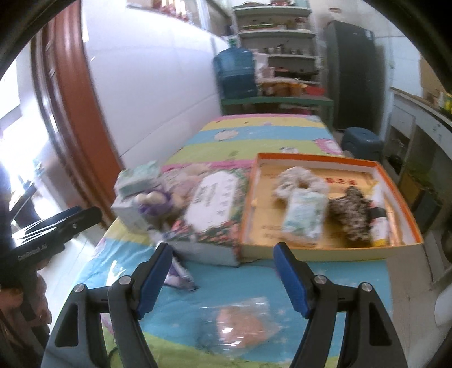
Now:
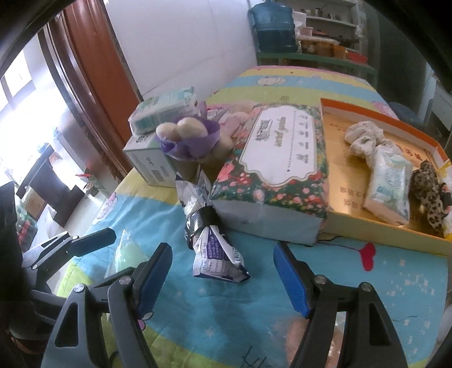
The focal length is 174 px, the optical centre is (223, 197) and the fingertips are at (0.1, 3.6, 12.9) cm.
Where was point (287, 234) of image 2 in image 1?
[217, 260]
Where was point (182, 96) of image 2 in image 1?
[149, 171]
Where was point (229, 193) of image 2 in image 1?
[178, 237]
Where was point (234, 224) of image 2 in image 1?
[185, 255]
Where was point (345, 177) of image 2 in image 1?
[268, 217]
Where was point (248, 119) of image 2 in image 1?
[196, 182]
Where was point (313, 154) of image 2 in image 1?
[229, 209]
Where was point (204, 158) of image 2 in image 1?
[165, 215]
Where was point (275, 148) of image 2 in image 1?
[205, 207]
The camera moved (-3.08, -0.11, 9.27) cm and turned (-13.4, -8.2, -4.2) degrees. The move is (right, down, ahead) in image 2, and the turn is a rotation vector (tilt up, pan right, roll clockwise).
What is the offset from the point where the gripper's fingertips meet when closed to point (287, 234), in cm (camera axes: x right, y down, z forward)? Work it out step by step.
Same point in image 1: (217, 260)
Lens distortion: too large to triangulate
Estimated depth ~ 13.0 cm
Right of the camera ~ 5.1 cm
Down from the camera ~ 2.9 cm
From the fingertips = (right, down, depth) - fingertips = (5.1, 2.9, 13.0) - (0.1, 3.6, 12.9) = (5.0, -0.7, 0.1) cm
Between the fingers? maybe
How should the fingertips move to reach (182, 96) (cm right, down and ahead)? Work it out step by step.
Same point in image 1: (149, 171)
Lens distortion: too large to triangulate
Estimated depth ~ 16.0 cm
Right of the camera ~ -4.4 cm
Down from the camera ~ -10.9 cm
From the fingertips = (right, down, depth) - fingertips = (-4.4, -10.9, 16.0) - (0.1, 3.6, 12.9) = (-4.5, -14.5, 3.1) cm
Between the fingers? no
